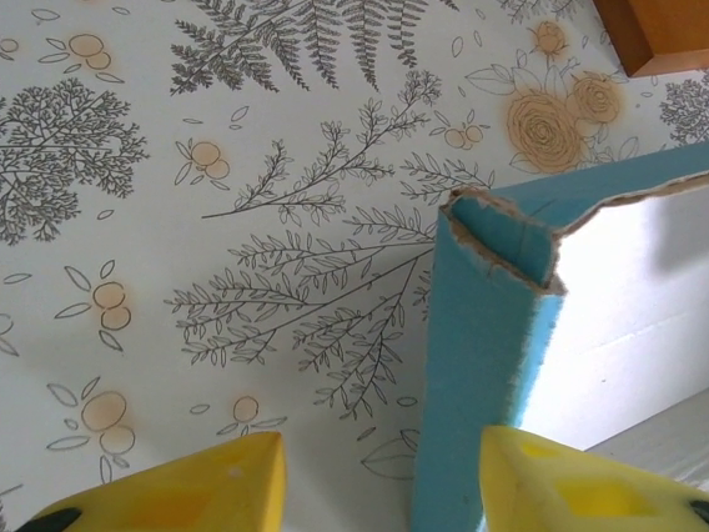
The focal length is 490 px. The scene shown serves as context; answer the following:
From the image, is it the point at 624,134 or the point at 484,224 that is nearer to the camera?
the point at 484,224

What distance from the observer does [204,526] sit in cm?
6.0

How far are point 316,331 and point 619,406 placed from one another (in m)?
0.121

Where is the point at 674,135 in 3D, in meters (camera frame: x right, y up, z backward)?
(0.169, 0.069, -0.249)

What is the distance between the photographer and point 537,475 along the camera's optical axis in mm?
70

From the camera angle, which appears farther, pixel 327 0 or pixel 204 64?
pixel 327 0

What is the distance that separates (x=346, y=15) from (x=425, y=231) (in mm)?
105

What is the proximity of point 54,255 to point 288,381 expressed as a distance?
0.289ft

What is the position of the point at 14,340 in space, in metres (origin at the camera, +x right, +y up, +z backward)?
(-0.106, -0.023, -0.154)

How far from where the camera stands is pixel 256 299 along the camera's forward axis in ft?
0.573

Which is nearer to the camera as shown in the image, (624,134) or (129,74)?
(129,74)

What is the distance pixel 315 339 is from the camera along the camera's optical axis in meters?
0.176

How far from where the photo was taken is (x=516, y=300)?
0.079m

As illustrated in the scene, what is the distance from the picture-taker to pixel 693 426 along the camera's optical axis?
0.665ft

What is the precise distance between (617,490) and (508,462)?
1.5 centimetres

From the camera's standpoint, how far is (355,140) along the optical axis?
7.96 inches

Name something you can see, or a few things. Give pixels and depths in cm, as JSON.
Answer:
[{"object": "upright blue side wall", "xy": [477, 375], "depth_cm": 9.6}]

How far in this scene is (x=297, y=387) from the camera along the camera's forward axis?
0.556ft
